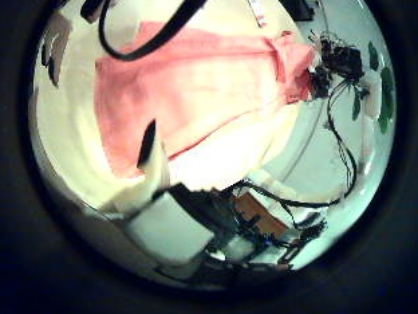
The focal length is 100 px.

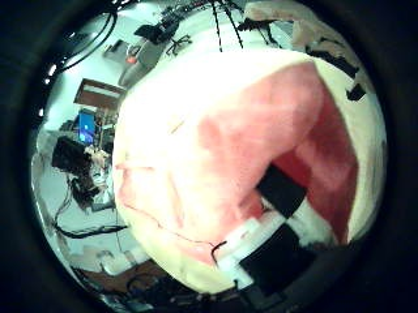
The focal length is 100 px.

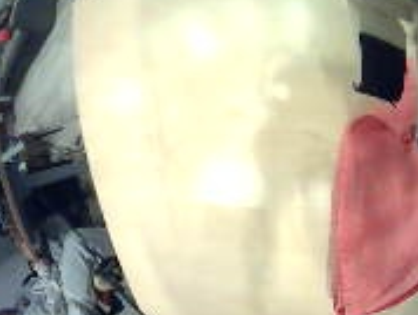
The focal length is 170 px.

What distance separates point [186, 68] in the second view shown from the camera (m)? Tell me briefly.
About 0.183 m from the camera.
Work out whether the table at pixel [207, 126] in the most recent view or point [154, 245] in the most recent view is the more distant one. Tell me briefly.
The farther one is point [154, 245] in the most recent view.
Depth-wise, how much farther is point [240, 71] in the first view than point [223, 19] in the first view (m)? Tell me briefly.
The gap is 0.088 m.
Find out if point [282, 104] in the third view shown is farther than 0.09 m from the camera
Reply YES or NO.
YES
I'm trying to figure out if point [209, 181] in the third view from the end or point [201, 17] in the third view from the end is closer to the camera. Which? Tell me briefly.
Should be point [201, 17] in the third view from the end.
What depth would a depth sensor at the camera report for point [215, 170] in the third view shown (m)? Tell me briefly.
I'd say 0.168 m.
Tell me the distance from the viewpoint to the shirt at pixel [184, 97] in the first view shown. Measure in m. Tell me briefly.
Depth: 0.132 m.
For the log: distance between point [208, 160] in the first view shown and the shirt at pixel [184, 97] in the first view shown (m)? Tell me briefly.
They're about 0.177 m apart.
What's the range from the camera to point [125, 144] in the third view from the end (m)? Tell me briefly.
Roughly 0.132 m from the viewpoint.
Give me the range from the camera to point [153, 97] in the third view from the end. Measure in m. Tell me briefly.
Close to 0.109 m.
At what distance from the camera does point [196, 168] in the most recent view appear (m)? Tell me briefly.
0.175 m.
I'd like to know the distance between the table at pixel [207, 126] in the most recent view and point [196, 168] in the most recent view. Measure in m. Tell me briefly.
About 0.042 m apart.
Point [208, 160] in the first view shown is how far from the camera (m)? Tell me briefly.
The depth is 0.277 m.
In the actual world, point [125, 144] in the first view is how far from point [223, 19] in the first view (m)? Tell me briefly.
Looks like 0.263 m.
